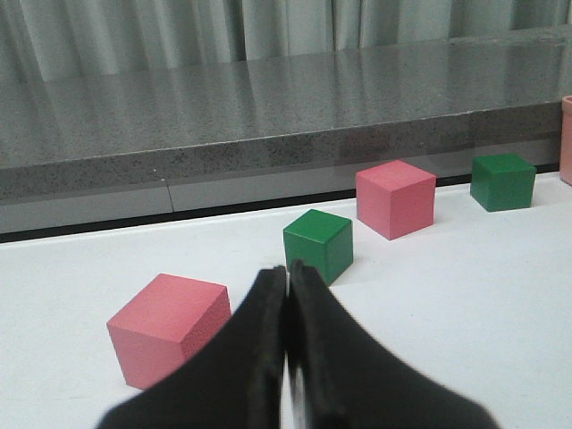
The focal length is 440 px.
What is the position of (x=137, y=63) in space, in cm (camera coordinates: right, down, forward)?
(-37.7, -33.2, 111.1)

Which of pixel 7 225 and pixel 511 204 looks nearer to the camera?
pixel 511 204

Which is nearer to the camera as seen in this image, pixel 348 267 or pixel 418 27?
pixel 348 267

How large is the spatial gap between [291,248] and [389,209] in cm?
11.4

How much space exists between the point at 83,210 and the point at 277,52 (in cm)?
73.0

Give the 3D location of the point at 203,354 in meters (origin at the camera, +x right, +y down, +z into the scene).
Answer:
(-0.014, 0.027, 0.076)

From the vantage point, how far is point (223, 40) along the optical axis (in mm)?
1080

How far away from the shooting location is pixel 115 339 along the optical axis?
0.307m

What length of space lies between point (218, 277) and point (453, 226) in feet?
0.850

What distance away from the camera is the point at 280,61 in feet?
3.408

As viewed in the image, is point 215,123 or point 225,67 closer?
point 215,123

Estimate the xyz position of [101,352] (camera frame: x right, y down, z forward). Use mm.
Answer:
(-153, 130, 365)

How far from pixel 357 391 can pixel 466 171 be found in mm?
553

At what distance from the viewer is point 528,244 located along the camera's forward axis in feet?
1.445

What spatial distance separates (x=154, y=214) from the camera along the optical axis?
56.4cm

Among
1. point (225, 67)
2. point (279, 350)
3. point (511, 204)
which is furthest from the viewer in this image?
point (225, 67)

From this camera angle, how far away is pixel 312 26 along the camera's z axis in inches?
42.63

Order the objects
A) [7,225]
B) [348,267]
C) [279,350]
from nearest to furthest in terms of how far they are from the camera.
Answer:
1. [279,350]
2. [348,267]
3. [7,225]

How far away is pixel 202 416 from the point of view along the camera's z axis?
0.058 metres

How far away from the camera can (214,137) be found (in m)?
0.535

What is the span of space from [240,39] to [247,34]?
3.3 centimetres

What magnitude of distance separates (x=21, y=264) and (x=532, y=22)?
1.272 meters

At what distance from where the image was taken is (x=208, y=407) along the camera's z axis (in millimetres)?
61
